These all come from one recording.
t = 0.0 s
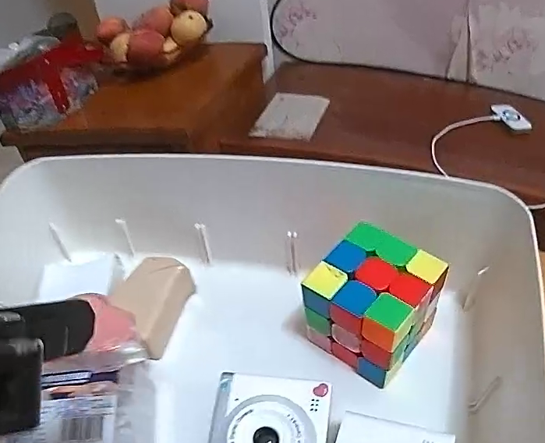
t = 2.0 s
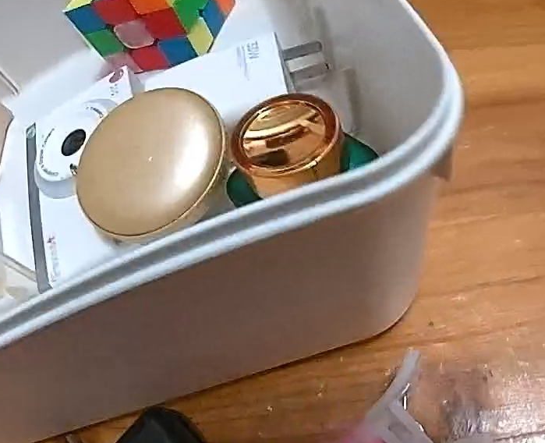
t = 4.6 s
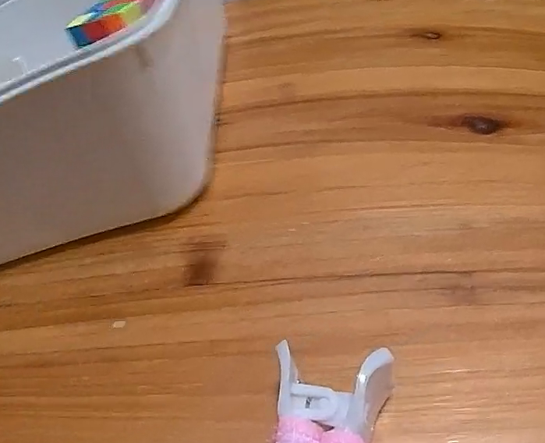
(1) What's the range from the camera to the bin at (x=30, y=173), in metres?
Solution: 0.176 metres
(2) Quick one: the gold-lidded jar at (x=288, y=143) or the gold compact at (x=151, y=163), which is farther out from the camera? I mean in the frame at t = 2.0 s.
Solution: The gold compact
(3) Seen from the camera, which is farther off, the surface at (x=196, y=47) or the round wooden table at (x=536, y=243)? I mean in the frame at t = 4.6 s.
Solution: The surface at (x=196, y=47)
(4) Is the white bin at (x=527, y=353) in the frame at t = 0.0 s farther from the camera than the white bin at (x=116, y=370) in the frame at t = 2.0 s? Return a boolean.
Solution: True
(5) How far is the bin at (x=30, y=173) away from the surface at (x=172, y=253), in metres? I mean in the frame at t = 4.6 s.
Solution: 0.068 metres
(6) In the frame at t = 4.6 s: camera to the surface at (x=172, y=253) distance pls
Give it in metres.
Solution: 0.193 metres
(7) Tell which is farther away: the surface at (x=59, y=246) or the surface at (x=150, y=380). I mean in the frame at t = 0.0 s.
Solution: The surface at (x=59, y=246)
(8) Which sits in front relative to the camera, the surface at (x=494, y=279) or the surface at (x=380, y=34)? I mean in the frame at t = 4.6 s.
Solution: The surface at (x=494, y=279)
